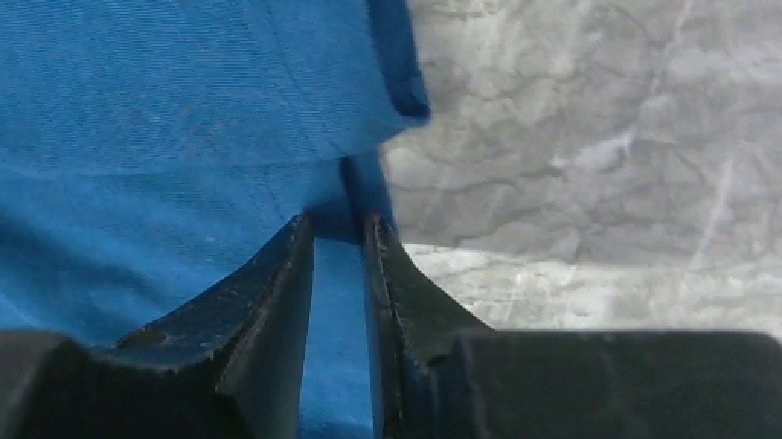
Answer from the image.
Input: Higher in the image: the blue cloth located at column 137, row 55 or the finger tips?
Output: the blue cloth located at column 137, row 55
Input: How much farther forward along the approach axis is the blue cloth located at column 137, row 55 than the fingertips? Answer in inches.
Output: 0.9
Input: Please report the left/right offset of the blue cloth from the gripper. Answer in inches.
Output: 1.8 to the left
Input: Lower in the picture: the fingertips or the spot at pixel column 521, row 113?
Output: the fingertips
